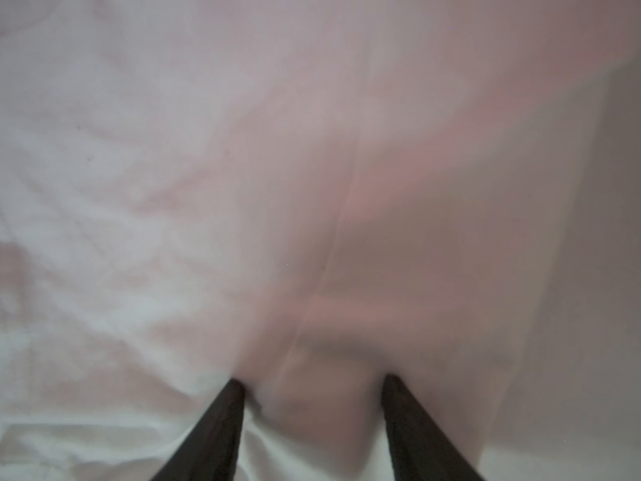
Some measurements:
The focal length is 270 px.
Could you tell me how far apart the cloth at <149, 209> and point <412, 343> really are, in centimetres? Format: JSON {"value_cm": 10.5}
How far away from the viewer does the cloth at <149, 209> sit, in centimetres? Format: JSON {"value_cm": 9.5}
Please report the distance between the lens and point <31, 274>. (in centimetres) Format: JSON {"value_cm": 10.1}
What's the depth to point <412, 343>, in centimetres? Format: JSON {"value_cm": 9.7}
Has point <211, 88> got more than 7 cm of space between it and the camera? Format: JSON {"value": true}
